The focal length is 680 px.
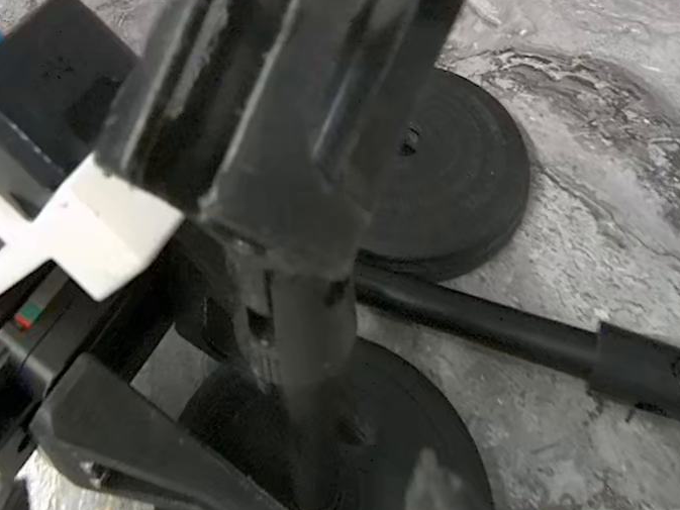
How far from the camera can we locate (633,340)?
0.856 ft

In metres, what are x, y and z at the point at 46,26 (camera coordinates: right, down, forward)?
(-0.067, -0.048, 0.140)

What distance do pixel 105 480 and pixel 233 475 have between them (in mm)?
34

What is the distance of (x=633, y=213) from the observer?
31.6 cm

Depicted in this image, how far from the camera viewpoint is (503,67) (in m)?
0.36

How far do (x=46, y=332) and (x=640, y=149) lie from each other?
10.73 inches

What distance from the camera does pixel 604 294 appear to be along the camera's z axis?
0.30m

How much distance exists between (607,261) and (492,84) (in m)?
0.10

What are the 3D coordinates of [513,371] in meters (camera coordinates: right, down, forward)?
(0.063, 0.038, 0.283)

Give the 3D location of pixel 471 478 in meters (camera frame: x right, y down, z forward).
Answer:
(0.041, 0.067, 0.253)

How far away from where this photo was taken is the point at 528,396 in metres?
0.28

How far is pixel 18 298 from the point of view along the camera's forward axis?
0.17m

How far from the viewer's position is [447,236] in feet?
0.97

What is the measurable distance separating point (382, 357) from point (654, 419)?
96 millimetres

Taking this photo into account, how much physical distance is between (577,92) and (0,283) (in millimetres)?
286

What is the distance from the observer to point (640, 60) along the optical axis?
1.180ft

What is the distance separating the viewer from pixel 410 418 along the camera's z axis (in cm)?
25.6

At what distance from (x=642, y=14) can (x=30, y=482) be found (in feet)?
1.18
